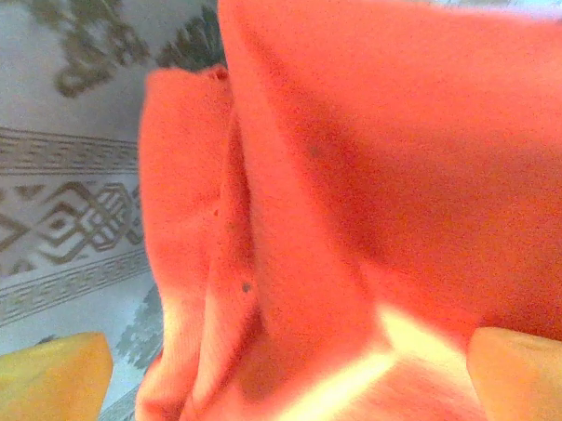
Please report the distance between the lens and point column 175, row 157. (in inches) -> It's roughly 5.1 in from the lens.
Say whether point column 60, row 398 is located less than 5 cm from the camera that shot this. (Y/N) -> N
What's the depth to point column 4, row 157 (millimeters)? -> Close to 108 mm.
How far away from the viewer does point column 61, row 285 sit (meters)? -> Maybe 0.142 m.
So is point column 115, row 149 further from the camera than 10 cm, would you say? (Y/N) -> Y
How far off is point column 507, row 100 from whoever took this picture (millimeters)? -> I'd estimate 96 mm.
